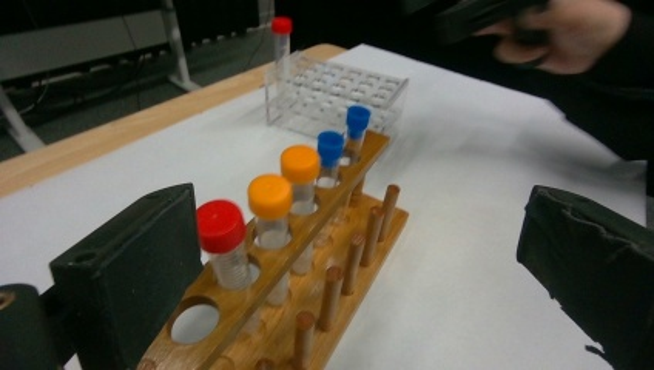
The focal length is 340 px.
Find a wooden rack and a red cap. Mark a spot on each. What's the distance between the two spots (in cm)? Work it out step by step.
Wooden rack: pixel (225, 346), depth ≈ 14.8 cm
Red cap: pixel (221, 225), depth ≈ 13.1 cm
Offset across the image ≈ 5.6 cm
Depth offset = 14.8 − 13.1 = 1.7 cm
Distance = √(offset across the image² + depth offset²) = √(5.6² + 1.7²) = 5.9 cm
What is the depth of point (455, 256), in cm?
29.2
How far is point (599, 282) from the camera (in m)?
0.066
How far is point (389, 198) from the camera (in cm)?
24.7
